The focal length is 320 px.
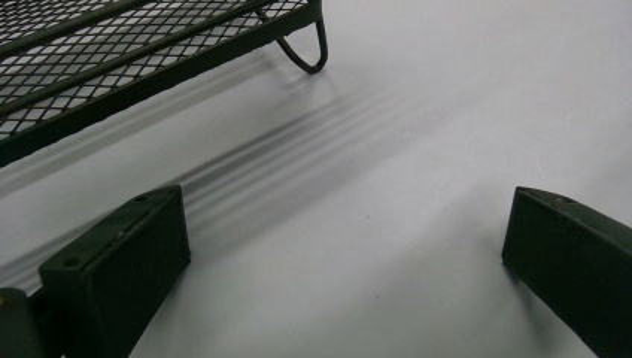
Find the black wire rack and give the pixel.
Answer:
[136,51]

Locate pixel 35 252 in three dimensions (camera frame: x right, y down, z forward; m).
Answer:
(-0.083, 0.022, 0.094)

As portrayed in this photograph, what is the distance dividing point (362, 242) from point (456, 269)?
0.028 meters

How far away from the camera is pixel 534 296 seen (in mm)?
90

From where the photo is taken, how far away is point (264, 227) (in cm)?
9.8

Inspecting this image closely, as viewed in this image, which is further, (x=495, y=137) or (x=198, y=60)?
(x=495, y=137)

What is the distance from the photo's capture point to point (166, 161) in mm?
108

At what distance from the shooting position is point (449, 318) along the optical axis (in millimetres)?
88

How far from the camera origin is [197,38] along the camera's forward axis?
13.0 cm

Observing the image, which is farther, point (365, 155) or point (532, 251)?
point (365, 155)

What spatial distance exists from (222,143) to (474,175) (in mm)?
85

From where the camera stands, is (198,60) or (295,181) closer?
(198,60)

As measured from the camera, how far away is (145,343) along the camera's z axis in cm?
8.4

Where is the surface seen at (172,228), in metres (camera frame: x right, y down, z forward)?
(-0.033, 0.012, 0.075)

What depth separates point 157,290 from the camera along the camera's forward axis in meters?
0.069

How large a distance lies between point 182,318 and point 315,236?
0.043 metres

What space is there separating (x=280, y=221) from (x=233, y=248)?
0.053ft

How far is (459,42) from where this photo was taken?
133mm
